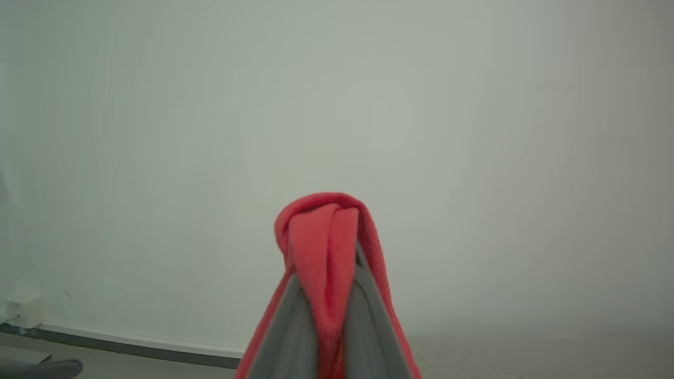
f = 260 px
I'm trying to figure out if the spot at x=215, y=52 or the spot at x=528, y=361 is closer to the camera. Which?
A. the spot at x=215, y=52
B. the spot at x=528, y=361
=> B
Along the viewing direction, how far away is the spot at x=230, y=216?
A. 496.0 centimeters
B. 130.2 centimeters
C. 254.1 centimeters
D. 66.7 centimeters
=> D
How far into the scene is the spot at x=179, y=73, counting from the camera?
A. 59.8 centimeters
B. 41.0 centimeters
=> A
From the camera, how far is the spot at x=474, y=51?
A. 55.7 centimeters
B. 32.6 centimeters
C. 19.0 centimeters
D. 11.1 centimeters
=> A
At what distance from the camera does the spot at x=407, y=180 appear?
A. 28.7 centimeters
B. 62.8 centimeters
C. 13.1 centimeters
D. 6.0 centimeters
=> B
